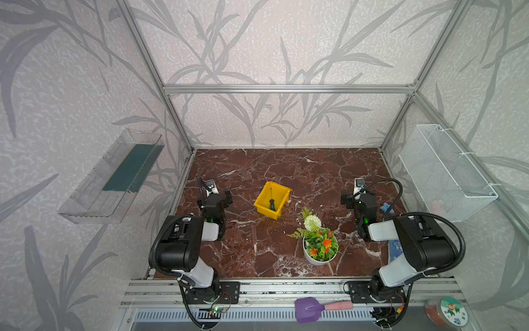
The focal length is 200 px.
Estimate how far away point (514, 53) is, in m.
0.588
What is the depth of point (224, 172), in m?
1.122
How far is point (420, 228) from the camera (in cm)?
53.8
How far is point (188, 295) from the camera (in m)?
0.743
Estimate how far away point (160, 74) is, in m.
0.910
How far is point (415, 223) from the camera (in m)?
0.543
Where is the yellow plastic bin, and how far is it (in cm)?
(269, 204), 98.2 cm
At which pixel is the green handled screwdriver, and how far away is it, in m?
(272, 206), 0.960 m
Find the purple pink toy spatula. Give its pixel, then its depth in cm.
(307, 309), 70.6 cm
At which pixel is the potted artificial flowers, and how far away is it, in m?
(321, 244), 0.682 m
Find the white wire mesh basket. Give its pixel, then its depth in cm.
(460, 195), 61.7 cm
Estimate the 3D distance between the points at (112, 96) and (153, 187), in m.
0.413
